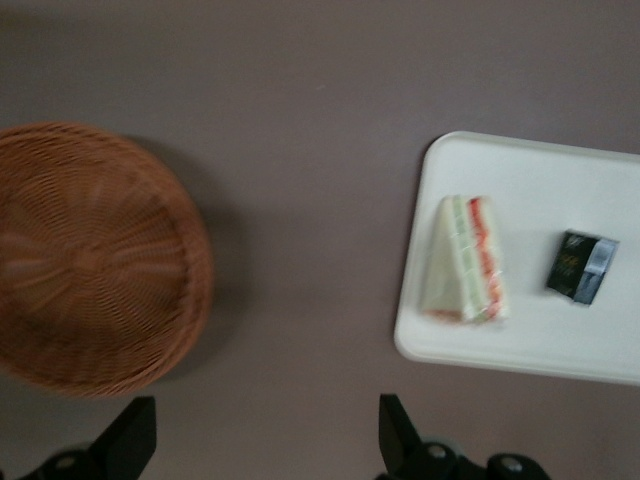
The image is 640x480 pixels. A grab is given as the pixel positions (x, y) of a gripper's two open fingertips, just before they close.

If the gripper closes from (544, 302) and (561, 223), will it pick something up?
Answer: No

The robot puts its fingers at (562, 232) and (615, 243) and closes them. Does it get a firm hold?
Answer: Yes

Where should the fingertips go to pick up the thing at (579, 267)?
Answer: [[559, 300], [598, 233]]

